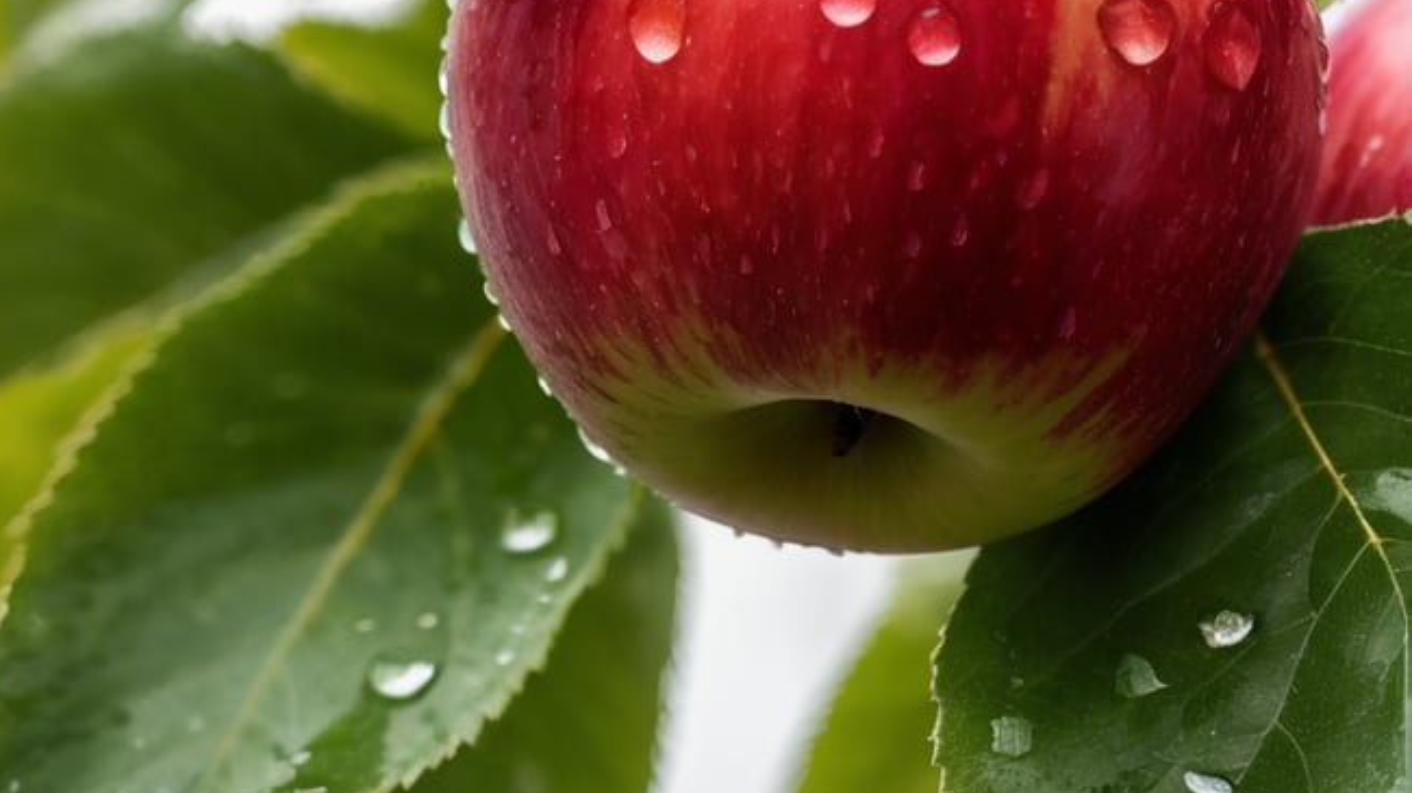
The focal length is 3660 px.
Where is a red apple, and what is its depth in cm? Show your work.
Pixel: (880, 124)
Edges: (455, 111), (1315, 146)
Apparent size = √((1315 - 455)² + (146 - 111)²) = 861 px
Actual size ≈ 7.3 cm
Depth = focal length × actual size / apparent size = 3660 × 7.3 / 861 = 31.0 cm
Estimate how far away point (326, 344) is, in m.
0.386
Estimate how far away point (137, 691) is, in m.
0.355
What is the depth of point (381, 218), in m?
0.390
